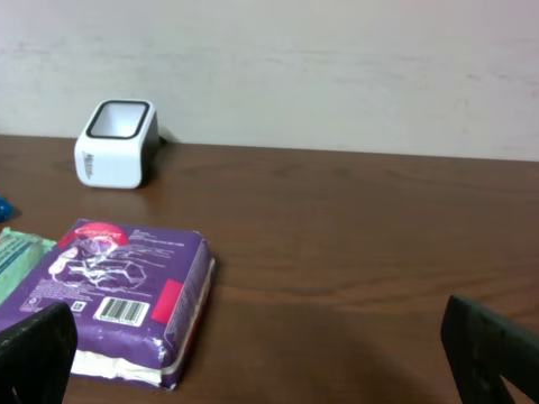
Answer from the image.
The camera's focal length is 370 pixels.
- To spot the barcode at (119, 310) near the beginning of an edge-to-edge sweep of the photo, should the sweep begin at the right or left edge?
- Left.
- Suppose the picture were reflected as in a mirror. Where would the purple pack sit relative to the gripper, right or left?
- Right.
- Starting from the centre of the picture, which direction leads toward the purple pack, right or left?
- Left.
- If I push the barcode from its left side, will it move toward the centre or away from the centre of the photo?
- Toward the centre.
